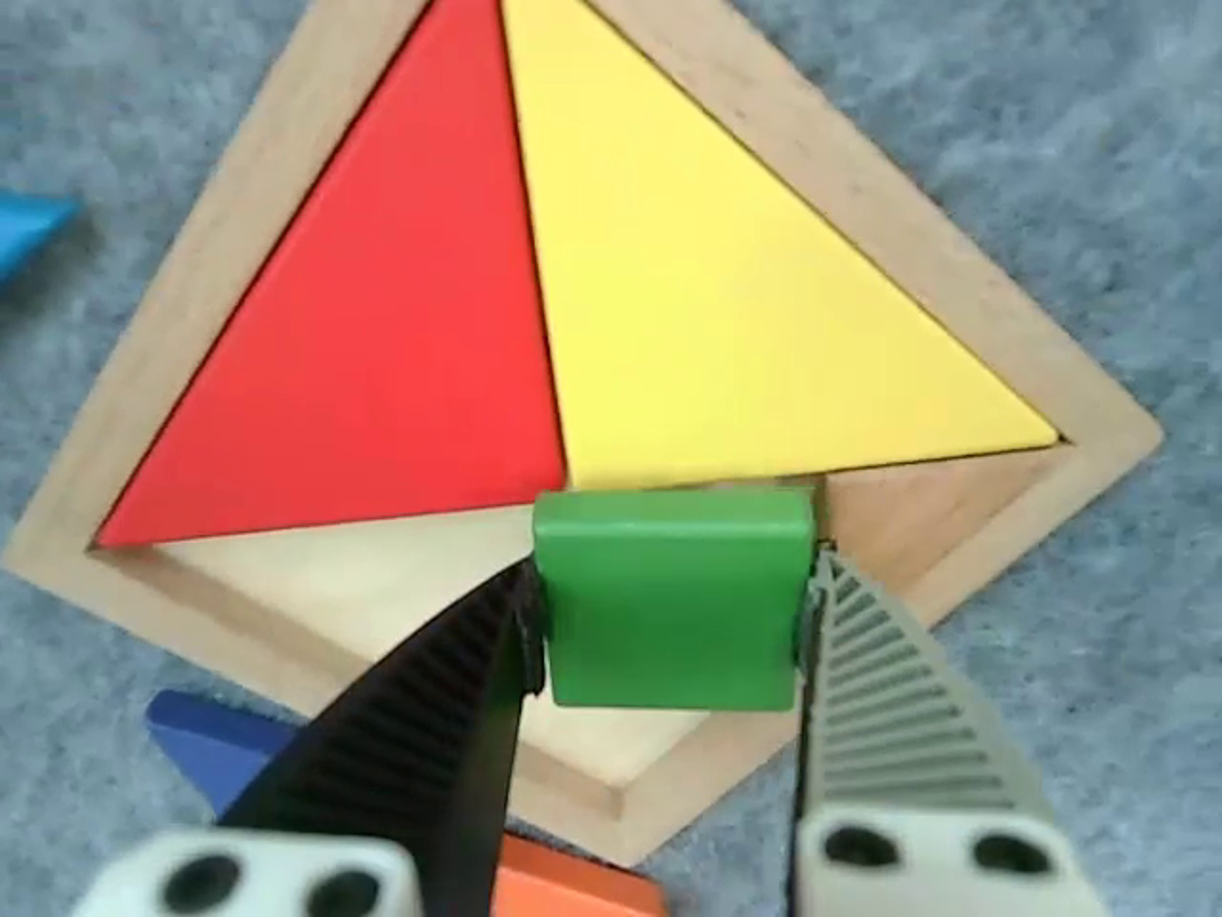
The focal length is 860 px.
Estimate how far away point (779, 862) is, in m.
0.181
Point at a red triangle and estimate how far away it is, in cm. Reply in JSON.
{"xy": [361, 323], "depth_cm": 11.0}
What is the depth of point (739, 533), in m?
0.114
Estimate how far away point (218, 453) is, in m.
0.118
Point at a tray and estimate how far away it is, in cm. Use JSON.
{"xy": [957, 279], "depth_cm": 10.9}
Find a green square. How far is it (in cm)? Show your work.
Position in the image: (667, 640)
Opposite edges: (545, 598), (802, 598)
Size in pixels = 802 - 545 = 257 px
Actual size: about 3.6 cm
Depth = focal length * actual size / size in pixels = 860 * 3.6 / 257 = 12.0 cm
